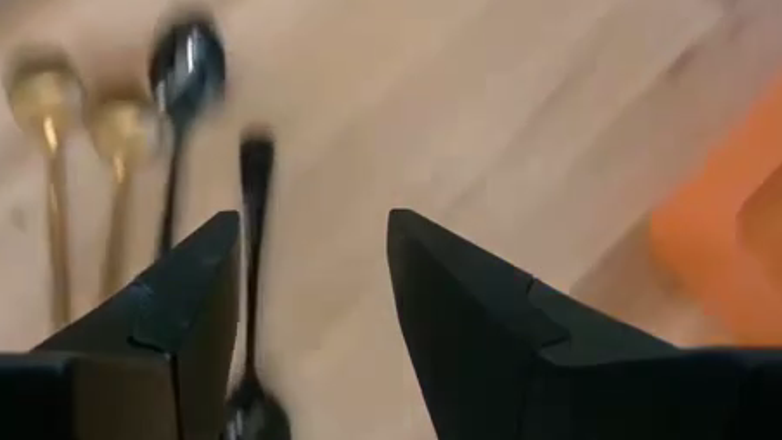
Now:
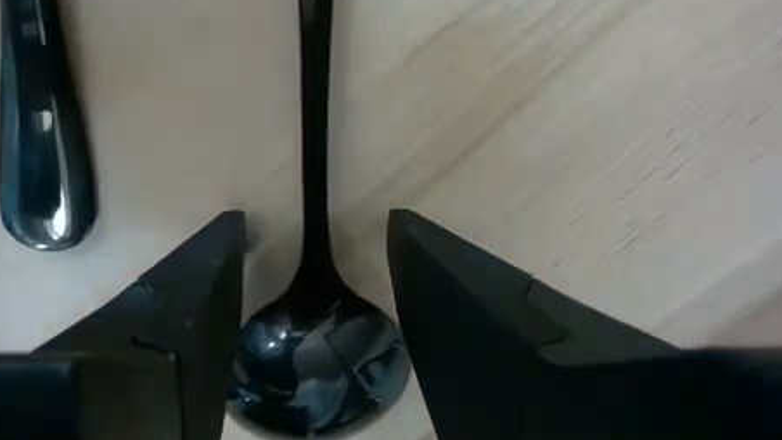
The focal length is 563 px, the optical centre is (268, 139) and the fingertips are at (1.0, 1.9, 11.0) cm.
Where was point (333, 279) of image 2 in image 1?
[257, 391]
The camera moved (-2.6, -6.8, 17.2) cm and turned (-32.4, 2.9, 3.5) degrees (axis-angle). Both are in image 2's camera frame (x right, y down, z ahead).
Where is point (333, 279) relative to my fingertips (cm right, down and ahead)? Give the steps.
Same point in image 1: (257, 391)
Lens distortion: small
Corrected for the turn = (257, 391) rotated by (32.4, -2.9, -3.5) degrees = (234, 58)
Shift in y = 58 - 279 = -221 px
Pixels from centre = 58 - 139 = -81 px
Depth = (focal length * move down - pixels from centre * move ahead) / shift = (563 * (-6.8) - (-81) * 17.2) / (-221) = (-3828.4 - (-1393.2)) / (-221) = -2435.2 / (-221) = 11.0 cm
Right of the camera = (x - centre x) * depth / focal length = (333 - 268) * 11.0 / 563 = 1.3 cm
Down from the camera = (y - centre y) * depth / focal length = (279 - 139) * 11.0 / 563 = 2.7 cm
From the fingertips = (right, down, depth) - fingertips = (1.3, 2.7, 11.0) - (1.0, 1.9, 11.0) = (0.3, 0.8, 0.0) cm
Is that point where the fingertips would close? yes
